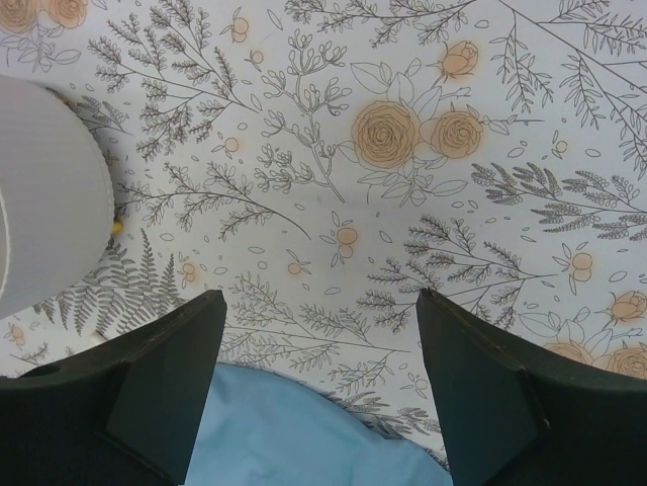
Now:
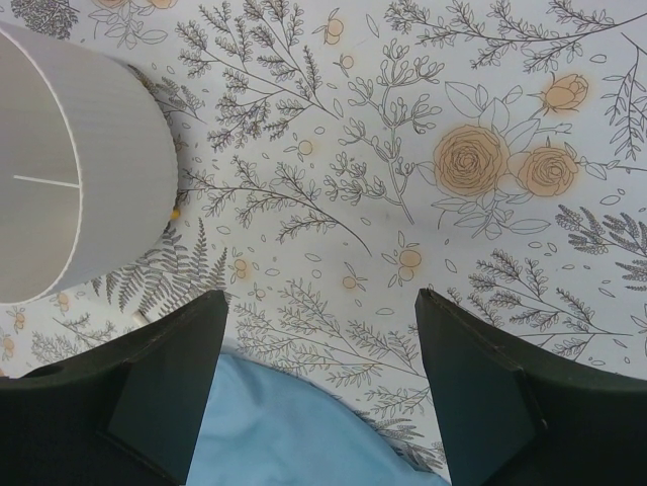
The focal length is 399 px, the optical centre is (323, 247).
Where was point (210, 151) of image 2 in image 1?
[141, 161]
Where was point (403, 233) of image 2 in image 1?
[336, 212]
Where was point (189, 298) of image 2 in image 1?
[144, 309]
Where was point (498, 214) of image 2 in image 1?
[420, 180]
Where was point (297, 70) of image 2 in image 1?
[212, 71]
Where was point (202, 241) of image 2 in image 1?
[148, 251]
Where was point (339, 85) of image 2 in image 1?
[253, 80]
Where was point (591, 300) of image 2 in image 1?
[516, 248]
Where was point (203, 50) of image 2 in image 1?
[118, 63]
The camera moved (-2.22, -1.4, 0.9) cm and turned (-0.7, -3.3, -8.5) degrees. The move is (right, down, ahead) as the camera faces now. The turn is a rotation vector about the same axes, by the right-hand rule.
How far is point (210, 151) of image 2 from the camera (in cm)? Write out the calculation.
Match in image 1: (141, 161)
Lens distortion: small
Without the rotation = (141, 161) rotated by (0.7, 3.3, 8.5) degrees = (182, 134)
Parallax in x = 182 - 210 = -28 px
Pixels from centre = 182 - 323 = -141 px
Depth = (focal length * move right - pixels from centre * move ahead) / parallax = (399 * (-2.22) - (-141) * 0.9) / (-28) = (-885.78 - (-126.9)) / (-28) = -758.88 / (-28) = 27.1 cm
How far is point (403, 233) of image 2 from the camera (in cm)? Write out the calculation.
Match in image 1: (336, 212)
Lens distortion: small
Without the rotation = (336, 212) rotated by (0.7, 3.3, 8.5) degrees = (364, 211)
Parallax in x = 364 - 403 = -39 px
Pixels from centre = 364 - 323 = 41 px
Depth = (focal length * move right - pixels from centre * move ahead) / parallax = (399 * (-2.22) - 41 * 0.9) / (-39) = (-885.78 - 36.9) / (-39) = -922.68 / (-39) = 23.7 cm
